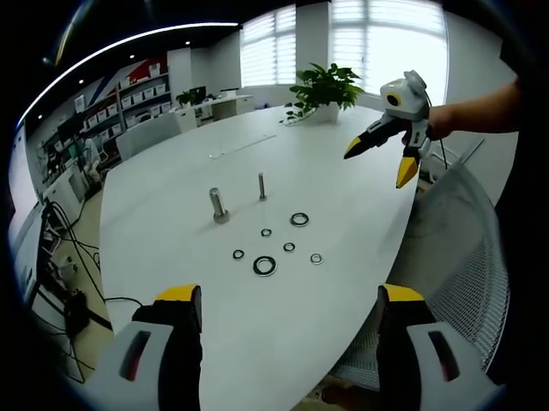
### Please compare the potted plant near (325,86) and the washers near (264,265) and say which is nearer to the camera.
It looks like the washers is nearer.

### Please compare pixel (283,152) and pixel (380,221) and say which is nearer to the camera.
It looks like pixel (380,221) is nearer.

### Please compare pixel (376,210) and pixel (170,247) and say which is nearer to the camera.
It looks like pixel (170,247) is nearer.

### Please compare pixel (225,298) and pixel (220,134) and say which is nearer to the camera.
It looks like pixel (225,298) is nearer.

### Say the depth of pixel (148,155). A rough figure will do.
I'd estimate 674 mm.

